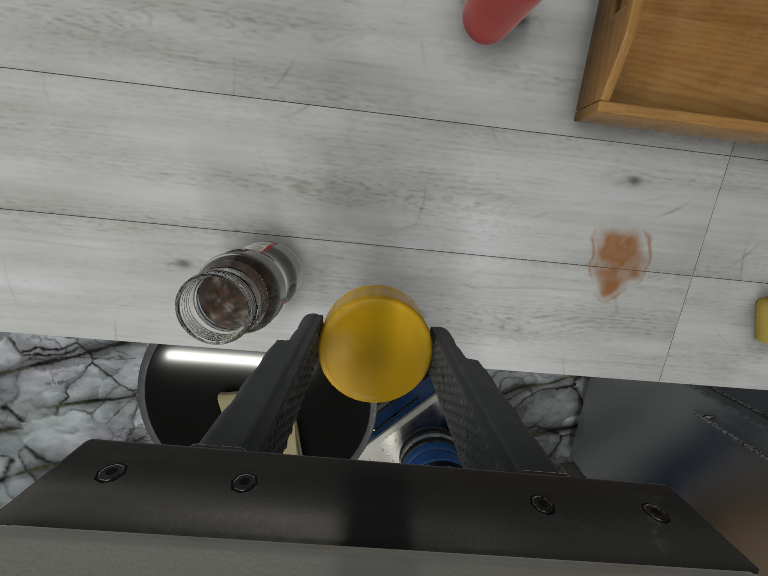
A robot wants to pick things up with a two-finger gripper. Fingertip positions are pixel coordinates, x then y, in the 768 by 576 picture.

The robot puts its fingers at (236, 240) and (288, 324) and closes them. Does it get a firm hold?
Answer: No

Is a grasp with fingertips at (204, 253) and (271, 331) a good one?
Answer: Yes

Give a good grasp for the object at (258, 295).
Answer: [[203, 258], [262, 334]]

